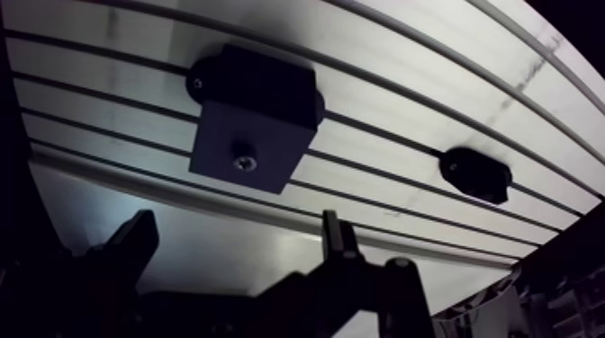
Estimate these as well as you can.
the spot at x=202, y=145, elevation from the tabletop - 0.070 m
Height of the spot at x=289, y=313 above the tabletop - 0.204 m
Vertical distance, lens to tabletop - 0.232 m
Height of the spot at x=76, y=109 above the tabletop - 0.000 m
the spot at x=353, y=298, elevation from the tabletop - 0.190 m
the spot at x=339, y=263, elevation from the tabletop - 0.180 m
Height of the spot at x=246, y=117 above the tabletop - 0.069 m
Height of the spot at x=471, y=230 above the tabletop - 0.000 m
